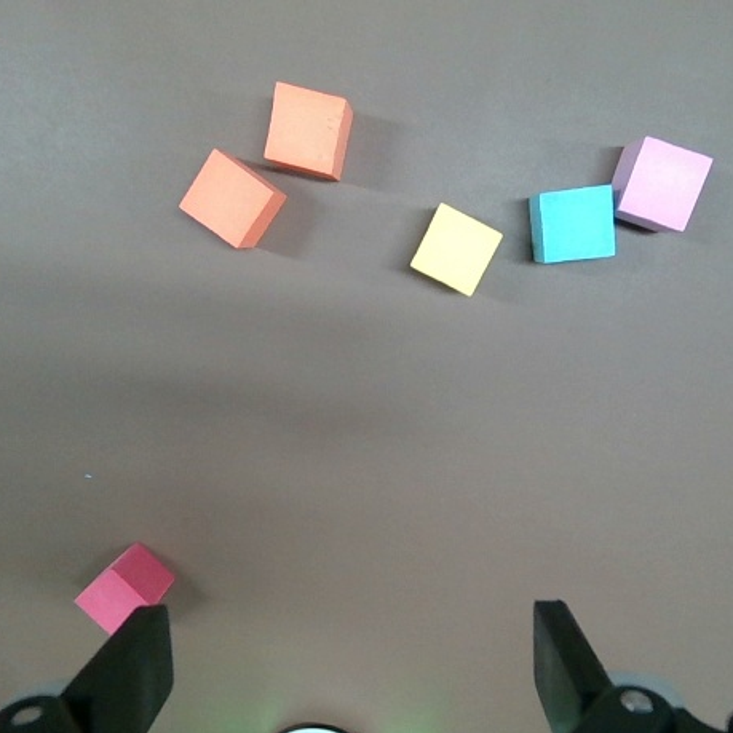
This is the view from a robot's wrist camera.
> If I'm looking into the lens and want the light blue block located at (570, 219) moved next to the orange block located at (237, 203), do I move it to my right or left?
Right
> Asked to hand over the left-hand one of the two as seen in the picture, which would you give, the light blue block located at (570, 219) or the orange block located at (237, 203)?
The orange block
